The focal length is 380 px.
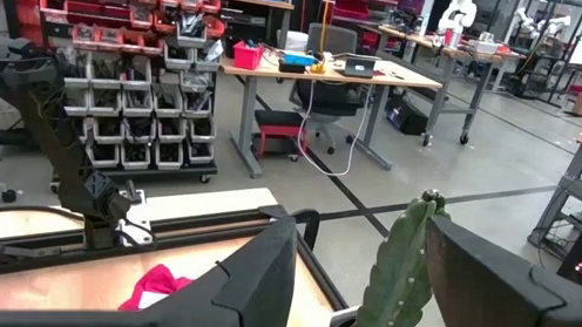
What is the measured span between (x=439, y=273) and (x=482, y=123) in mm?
5288

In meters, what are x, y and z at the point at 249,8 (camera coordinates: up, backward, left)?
(1.913, -4.751, 0.504)

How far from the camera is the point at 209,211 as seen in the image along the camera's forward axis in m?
0.873

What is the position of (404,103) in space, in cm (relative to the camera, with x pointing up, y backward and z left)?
(62.2, -386.2, -118.0)

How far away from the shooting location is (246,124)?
2.869 metres

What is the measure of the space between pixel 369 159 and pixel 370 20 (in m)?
2.615

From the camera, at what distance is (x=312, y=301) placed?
695mm

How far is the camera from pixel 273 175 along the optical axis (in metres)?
2.785

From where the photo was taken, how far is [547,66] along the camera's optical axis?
17.325 feet

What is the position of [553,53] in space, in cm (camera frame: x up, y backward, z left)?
(159.5, -514.4, -378.3)

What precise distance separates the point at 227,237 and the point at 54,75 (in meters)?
0.441

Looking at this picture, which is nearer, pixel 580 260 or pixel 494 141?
pixel 580 260

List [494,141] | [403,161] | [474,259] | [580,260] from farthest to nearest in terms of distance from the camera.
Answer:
1. [494,141]
2. [403,161]
3. [580,260]
4. [474,259]

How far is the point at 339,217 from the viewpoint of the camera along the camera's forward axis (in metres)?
2.410

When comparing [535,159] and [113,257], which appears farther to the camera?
[535,159]

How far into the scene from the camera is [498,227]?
2581 mm

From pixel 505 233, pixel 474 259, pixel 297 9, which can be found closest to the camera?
pixel 474 259

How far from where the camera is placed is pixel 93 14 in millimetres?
2002

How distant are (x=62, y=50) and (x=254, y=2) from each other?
2.902 metres

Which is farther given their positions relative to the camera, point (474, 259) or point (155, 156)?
point (155, 156)

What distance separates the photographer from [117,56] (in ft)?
6.927

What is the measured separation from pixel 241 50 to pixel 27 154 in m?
1.484

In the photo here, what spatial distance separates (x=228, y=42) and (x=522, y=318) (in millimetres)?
2539
